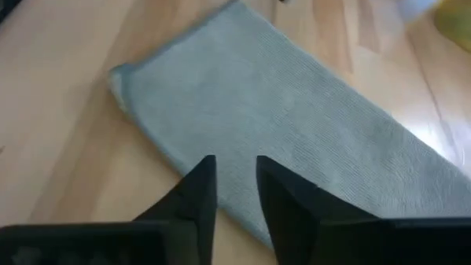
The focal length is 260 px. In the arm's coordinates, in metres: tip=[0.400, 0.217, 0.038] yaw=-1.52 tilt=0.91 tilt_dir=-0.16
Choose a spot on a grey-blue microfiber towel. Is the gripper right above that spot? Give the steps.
Grey-blue microfiber towel: pixel (232, 97)
Spot straight below the gripper: (214, 195)
Gap right in the image ≈ 0.013 m
Gap up in the image ≈ 0.073 m
Image right, in the arm's axes = (cos(yaw), sin(yaw)) = (cos(-1.52), sin(-1.52)) = (0.051, -0.999)
Image up, in the arm's axes = (-sin(yaw), cos(yaw)) = (0.999, 0.051)
Move = gap right × image right + gap up × image up = 0.013 × (0.051, -0.999) + 0.073 × (0.999, 0.051) = (0.074, -0.009) m
Target = tip + move = (0.400, 0.217) + (0.074, -0.009) = (0.474, 0.208) m
Length of the move = √(0.074² + (-0.009)²) = 0.075 m
Lined up (within 0.02 m)? 0.075 ≥ 0.02, so no
